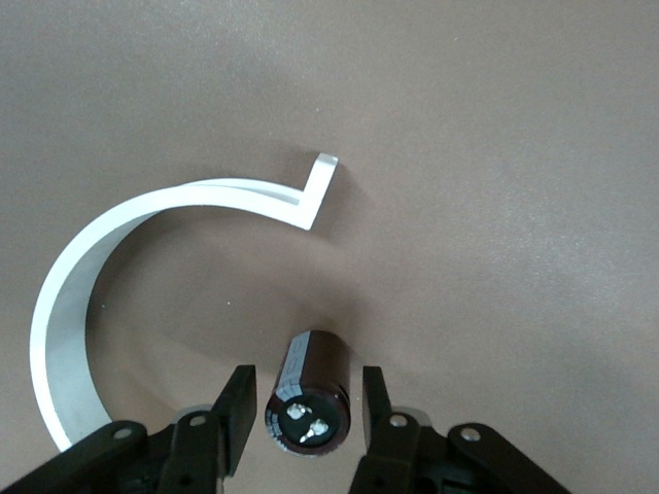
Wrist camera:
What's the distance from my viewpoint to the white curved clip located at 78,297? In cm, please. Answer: 16.8 centimetres.
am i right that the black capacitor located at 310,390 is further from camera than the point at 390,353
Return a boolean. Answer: False
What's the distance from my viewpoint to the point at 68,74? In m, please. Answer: 0.159 metres.
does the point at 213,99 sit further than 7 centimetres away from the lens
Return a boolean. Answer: True
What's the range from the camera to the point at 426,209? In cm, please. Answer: 16.4 centimetres.
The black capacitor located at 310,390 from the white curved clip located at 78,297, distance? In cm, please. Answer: 11.0 centimetres.
